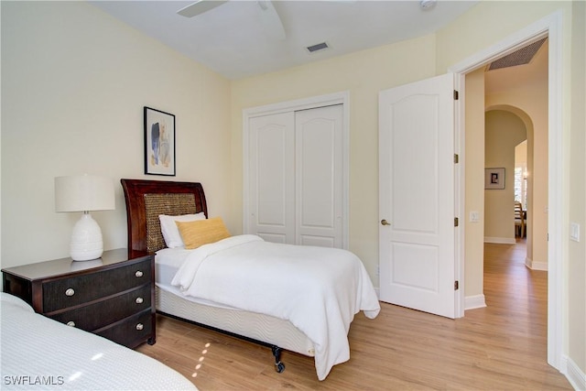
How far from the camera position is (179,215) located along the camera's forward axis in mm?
3059

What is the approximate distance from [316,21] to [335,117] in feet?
3.68

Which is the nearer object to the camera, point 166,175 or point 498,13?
point 498,13

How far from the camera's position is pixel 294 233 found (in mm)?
3816

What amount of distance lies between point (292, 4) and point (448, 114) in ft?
5.87

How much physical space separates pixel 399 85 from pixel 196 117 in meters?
2.50

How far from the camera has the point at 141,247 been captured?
2625 millimetres

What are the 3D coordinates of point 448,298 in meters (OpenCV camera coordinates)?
(1.53, 1.02, 2.73)

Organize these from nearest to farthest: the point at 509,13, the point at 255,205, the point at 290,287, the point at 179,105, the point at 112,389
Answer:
the point at 112,389 < the point at 290,287 < the point at 509,13 < the point at 179,105 < the point at 255,205

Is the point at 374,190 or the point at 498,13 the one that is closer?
the point at 498,13

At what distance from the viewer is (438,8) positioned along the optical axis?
100 inches

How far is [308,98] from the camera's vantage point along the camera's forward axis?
362 cm

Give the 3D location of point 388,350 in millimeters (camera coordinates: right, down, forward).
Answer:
(756, 1223, 2188)

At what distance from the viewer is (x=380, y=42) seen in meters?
3.12

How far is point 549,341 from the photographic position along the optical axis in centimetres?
198

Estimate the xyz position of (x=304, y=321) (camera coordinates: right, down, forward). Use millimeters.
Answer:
(71, 782, 1714)

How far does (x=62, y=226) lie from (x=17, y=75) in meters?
1.15

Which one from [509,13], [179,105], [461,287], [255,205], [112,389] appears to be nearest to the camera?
[112,389]

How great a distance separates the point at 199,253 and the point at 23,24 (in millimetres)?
2115

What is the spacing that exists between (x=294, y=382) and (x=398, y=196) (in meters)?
2.06

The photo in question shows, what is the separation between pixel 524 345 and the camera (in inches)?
87.6

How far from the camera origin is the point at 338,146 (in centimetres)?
351
